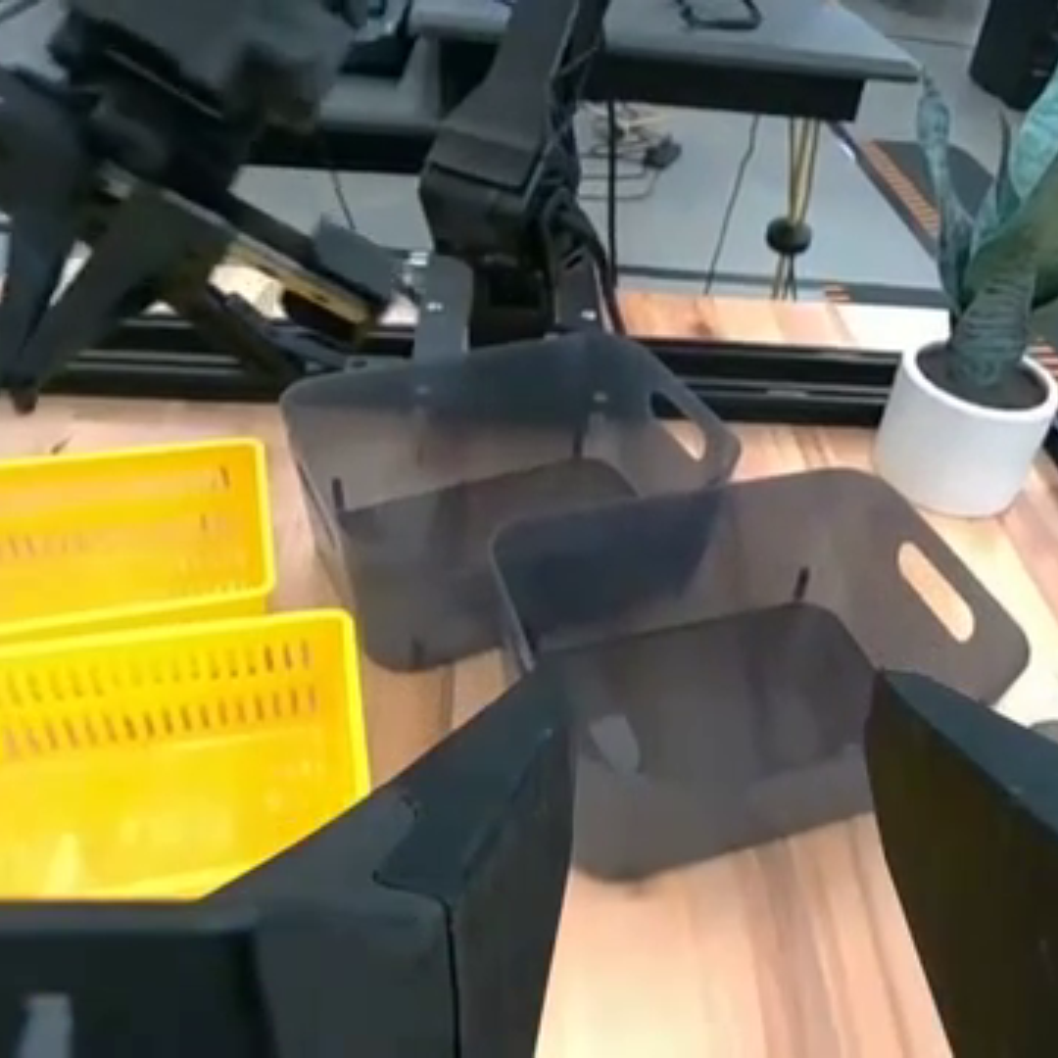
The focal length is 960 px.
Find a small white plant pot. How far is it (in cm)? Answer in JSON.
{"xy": [953, 451], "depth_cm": 54.7}
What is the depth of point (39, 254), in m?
0.284
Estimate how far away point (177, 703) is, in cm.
37.8
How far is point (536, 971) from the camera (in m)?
0.082
